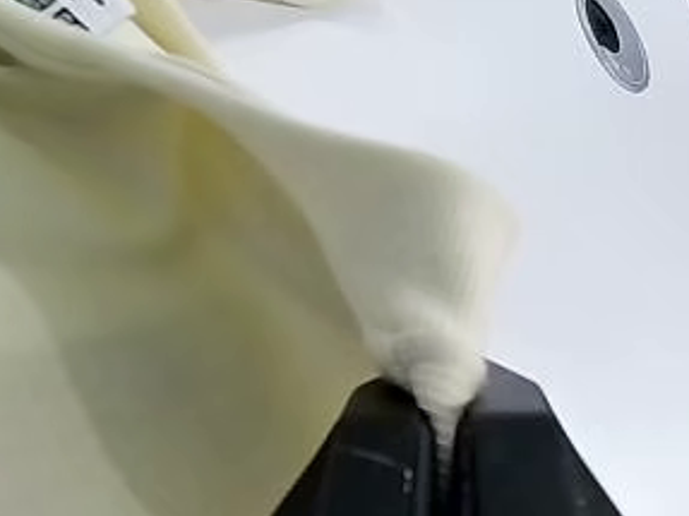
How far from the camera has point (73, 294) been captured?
12.9 centimetres

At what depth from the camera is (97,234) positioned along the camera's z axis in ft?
0.444

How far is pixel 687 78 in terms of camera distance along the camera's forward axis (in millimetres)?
406

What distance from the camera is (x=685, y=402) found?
0.275 meters

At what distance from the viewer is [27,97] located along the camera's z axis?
0.450 feet

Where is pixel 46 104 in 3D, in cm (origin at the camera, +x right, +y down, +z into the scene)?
(-5.0, -2.6, 13.8)

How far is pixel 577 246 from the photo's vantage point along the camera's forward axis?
0.271 m

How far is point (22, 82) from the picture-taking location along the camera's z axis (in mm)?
136

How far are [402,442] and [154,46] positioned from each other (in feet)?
0.386

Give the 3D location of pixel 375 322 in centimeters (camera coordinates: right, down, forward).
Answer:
(0.4, 0.8, 8.6)

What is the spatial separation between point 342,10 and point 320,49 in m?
0.021

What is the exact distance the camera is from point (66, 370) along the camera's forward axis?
122 millimetres

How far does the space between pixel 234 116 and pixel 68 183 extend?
38 millimetres

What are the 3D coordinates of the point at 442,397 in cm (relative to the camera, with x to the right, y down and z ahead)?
(1.1, 1.5, 7.7)

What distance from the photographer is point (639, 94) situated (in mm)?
357
